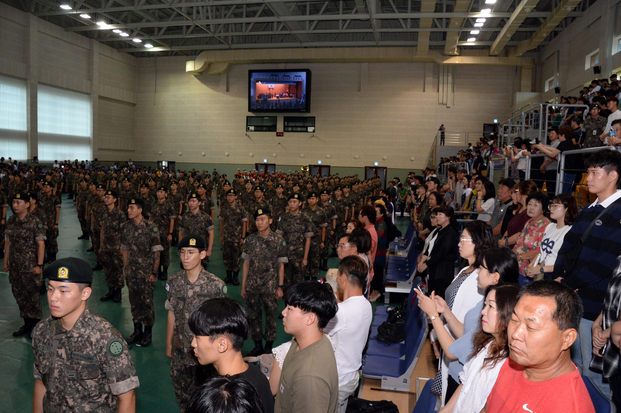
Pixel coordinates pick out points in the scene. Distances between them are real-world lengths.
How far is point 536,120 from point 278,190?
10.6 m

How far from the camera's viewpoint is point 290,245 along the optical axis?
6.55m

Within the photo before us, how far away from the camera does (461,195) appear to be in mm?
8953

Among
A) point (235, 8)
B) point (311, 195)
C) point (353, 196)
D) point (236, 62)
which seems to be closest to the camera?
point (311, 195)

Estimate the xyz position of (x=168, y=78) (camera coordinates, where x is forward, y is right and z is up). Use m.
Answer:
(28.59, -9.80, 8.85)

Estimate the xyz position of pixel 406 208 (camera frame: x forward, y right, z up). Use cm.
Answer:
(1794, 415, -9)

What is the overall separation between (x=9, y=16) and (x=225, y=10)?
10756 millimetres

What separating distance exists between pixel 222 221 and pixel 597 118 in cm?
742

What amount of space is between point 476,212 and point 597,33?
14307 millimetres

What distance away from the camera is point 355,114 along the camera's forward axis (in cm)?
2605

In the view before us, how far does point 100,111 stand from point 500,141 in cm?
2413

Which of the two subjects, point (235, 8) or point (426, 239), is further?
point (235, 8)

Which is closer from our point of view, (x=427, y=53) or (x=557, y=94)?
(x=557, y=94)

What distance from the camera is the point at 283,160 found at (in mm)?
27219

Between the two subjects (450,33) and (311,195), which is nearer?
(311,195)

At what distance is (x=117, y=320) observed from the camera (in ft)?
18.7

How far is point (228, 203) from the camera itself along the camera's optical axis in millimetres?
8242

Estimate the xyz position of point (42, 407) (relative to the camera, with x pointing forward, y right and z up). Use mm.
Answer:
(2330, -1508, -1133)

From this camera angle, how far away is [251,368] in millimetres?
1905

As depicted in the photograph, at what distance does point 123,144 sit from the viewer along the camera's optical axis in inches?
1134

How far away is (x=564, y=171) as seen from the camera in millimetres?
5457

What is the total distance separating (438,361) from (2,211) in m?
10.9

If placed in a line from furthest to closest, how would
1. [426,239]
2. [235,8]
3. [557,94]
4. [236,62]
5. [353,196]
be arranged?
[236,62] → [235,8] → [557,94] → [353,196] → [426,239]
